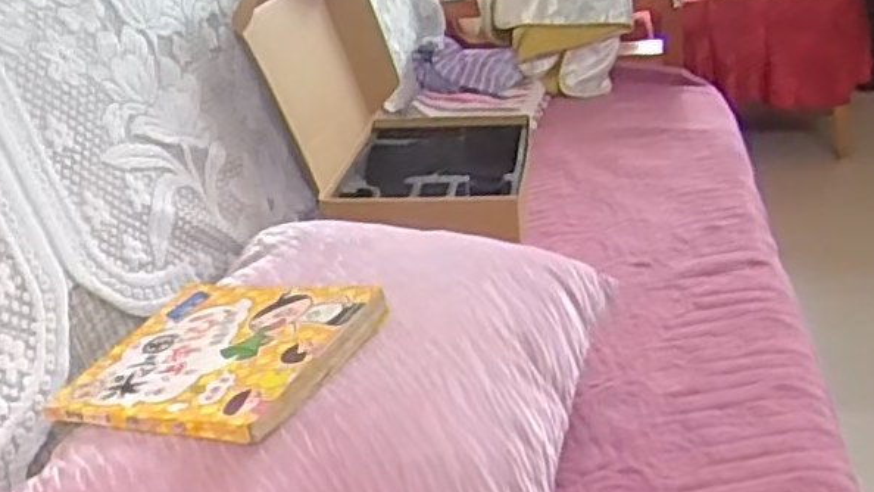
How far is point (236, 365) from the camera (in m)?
0.663
